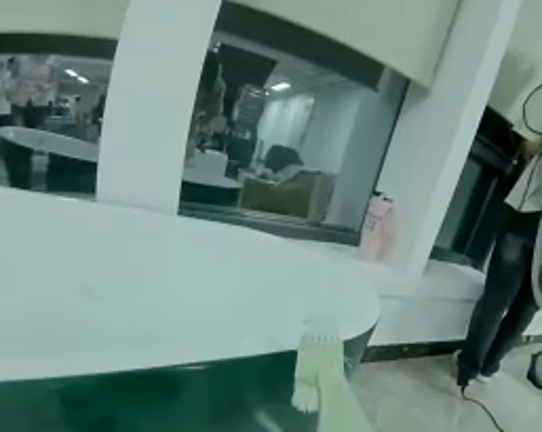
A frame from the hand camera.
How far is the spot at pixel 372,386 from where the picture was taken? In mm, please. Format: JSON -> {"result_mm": 1022}
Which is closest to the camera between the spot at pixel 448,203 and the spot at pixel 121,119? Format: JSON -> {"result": "spot at pixel 121,119"}
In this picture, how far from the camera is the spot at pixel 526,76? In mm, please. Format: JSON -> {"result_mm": 1251}
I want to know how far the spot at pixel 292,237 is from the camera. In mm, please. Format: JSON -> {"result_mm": 1273}
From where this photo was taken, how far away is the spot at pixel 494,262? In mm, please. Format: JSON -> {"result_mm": 1119}
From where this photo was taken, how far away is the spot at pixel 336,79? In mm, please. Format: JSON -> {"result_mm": 1285}
